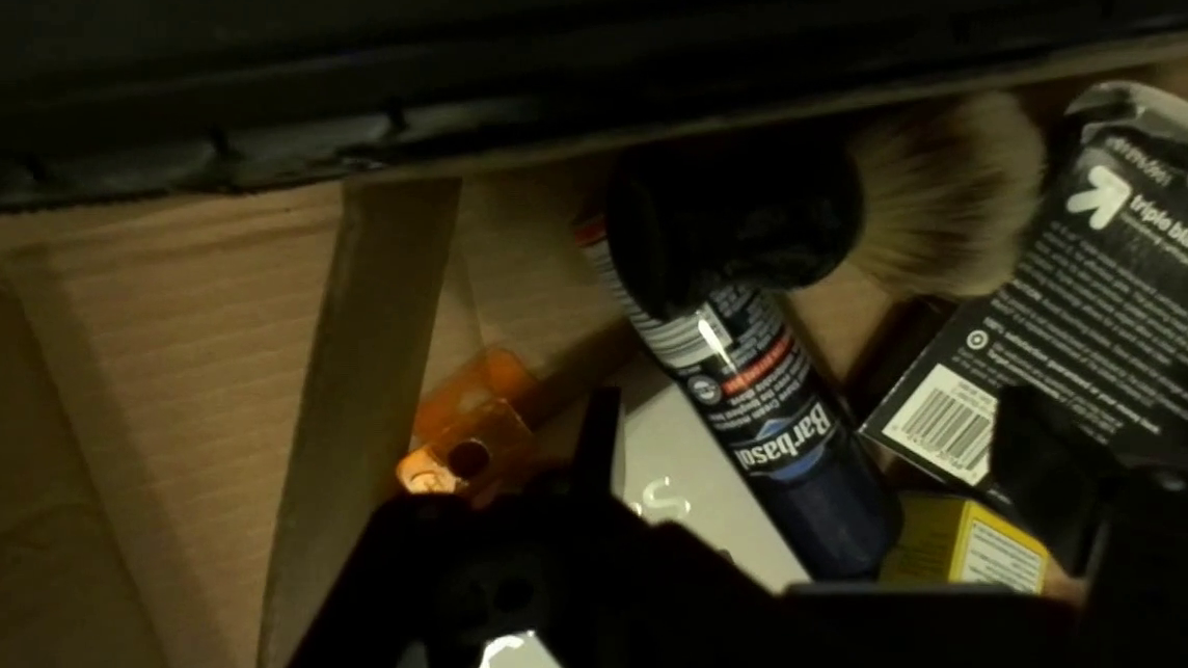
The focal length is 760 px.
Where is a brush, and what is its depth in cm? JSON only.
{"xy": [901, 195], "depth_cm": 17.4}
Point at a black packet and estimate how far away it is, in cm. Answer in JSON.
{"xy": [1156, 318], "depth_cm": 20.4}
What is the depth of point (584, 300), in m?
0.214
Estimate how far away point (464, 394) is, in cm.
21.3
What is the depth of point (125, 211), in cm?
18.0
